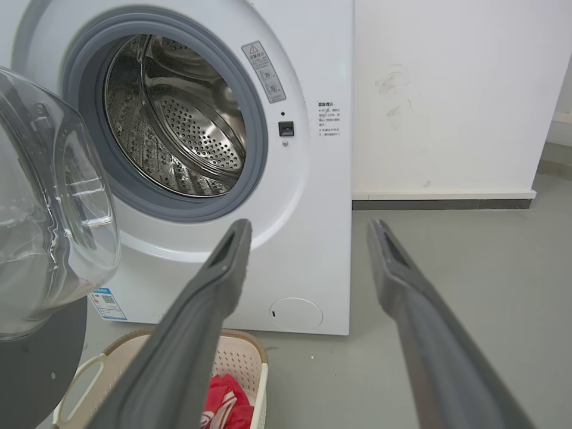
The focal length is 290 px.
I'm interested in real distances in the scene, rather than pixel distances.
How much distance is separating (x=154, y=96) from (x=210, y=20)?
522 mm

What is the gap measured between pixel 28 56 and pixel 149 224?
0.321m

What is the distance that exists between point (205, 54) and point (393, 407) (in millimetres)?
671

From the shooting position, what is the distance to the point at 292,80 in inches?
15.71

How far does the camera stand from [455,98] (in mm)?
875

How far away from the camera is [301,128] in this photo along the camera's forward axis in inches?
16.99

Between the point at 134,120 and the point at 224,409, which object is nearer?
the point at 224,409

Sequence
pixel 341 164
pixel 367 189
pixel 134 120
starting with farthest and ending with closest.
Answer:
1. pixel 367 189
2. pixel 134 120
3. pixel 341 164

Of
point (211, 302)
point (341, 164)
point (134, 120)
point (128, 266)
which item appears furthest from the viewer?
point (134, 120)

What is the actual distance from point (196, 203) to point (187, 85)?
1.319 ft

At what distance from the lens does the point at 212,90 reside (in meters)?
0.803

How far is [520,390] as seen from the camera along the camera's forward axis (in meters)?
0.511

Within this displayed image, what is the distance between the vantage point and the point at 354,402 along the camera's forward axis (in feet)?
1.816

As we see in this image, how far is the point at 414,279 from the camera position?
0.079 m

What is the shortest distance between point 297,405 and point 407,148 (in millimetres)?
824

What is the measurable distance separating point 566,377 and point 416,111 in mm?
770

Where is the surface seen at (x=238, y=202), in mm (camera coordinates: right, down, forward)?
(-83, -21, 520)

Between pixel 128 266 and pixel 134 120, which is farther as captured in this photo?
pixel 134 120

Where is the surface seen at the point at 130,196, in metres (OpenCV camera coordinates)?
(-0.292, -0.034, 0.567)

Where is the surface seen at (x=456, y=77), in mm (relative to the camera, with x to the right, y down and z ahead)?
(509, -411, 845)

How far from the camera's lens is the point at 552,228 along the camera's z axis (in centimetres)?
91.3

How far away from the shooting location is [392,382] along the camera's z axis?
1.893 ft

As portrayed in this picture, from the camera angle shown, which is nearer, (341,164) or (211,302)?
(211,302)
